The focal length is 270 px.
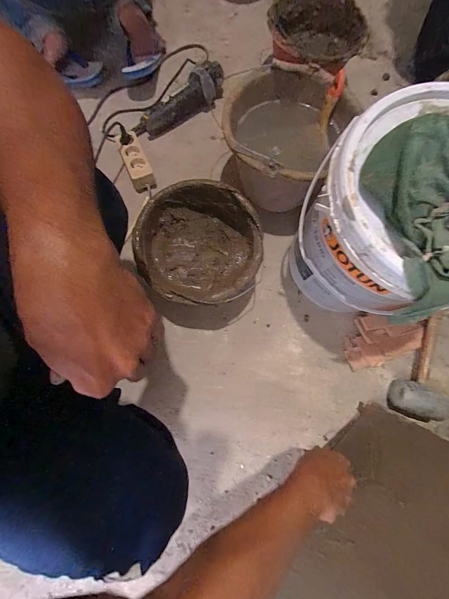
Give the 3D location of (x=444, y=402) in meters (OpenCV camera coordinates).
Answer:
(0.478, 0.223, 0.579)

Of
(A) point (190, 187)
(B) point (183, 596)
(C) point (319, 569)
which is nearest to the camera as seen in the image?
(B) point (183, 596)

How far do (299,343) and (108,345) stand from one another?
21.25 inches

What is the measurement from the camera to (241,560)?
0.903 ft

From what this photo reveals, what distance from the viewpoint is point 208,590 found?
0.820 ft

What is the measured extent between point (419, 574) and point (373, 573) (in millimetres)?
58

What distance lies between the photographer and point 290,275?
2.220ft

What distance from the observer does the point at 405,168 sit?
32.5cm

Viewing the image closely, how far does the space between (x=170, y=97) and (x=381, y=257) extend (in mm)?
736

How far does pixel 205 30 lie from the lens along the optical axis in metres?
0.922

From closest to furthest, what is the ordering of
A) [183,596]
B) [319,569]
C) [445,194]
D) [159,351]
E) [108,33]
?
[183,596] < [445,194] < [319,569] < [159,351] < [108,33]

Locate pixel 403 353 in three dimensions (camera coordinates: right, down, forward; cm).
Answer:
(42.4, 12.8, 63.4)

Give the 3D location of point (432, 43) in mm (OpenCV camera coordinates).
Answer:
(632, -778, 813)

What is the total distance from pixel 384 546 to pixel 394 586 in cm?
4.3

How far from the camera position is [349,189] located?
348mm

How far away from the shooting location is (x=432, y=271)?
0.324m

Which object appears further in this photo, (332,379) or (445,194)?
(332,379)

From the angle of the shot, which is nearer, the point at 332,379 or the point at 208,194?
the point at 208,194

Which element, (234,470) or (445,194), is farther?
(234,470)

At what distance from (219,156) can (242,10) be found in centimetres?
53.4

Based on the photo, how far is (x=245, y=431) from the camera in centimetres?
61.1

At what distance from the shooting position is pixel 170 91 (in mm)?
741

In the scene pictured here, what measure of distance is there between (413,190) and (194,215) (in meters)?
0.413
